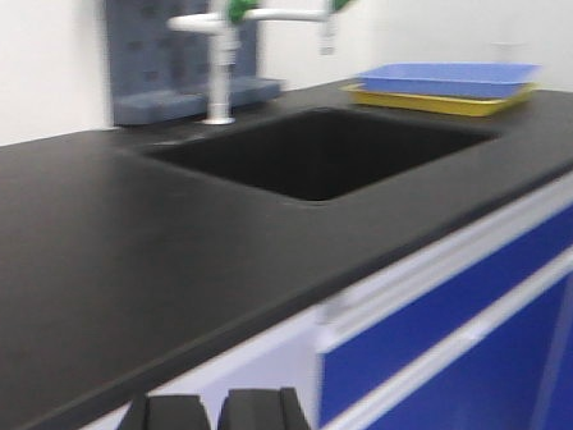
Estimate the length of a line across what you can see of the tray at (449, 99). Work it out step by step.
True size ≈ 35.0 cm
Edge pixels: (353, 100), (527, 99)
Size in pixels = √((527 − 353)² + (100 − 99)²) = 174 px
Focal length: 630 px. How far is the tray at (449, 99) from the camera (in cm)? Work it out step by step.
Depth = focal length × true size ÷ size in pixels = 630 × 35.0 ÷ 174 = 126.7 cm
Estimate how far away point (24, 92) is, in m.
1.103
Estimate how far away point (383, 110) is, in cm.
126.5
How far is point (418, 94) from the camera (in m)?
1.245
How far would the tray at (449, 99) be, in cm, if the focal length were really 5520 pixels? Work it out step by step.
Depth = focal length × true size ÷ size in pixels = 5520 × 35.0 ÷ 174 = 1110.3 cm
